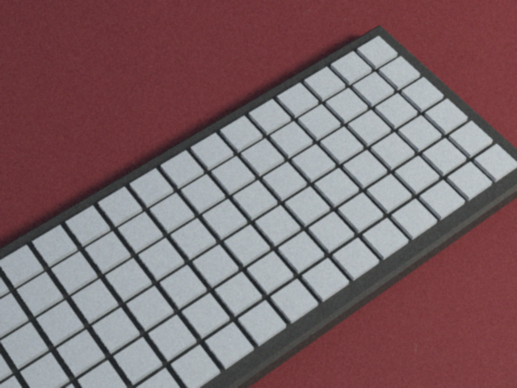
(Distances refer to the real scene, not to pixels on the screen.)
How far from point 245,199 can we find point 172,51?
4.88 inches

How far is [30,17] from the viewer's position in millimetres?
571

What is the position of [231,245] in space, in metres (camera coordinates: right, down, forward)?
(-0.013, 0.025, 0.464)

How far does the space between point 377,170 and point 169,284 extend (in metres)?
0.123

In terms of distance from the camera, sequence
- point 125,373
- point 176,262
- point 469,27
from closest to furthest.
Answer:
point 125,373
point 176,262
point 469,27

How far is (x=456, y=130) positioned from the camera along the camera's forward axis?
50.5cm

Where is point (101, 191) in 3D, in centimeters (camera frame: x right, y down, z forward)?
(-8.1, -0.1, 48.5)

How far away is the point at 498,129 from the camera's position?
20.56 inches

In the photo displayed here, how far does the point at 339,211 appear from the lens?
0.475 meters

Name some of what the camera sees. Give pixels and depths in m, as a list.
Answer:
- keyboard (253, 230): 0.468 m

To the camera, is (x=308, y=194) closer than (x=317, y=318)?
No

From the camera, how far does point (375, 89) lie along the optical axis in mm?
517

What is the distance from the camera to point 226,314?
1.455ft

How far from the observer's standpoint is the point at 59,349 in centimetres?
43.5

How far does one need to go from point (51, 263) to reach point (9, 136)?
0.098m

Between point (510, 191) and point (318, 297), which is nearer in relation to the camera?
point (318, 297)

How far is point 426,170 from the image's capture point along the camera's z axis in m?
0.487

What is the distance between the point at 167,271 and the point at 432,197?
0.139 metres
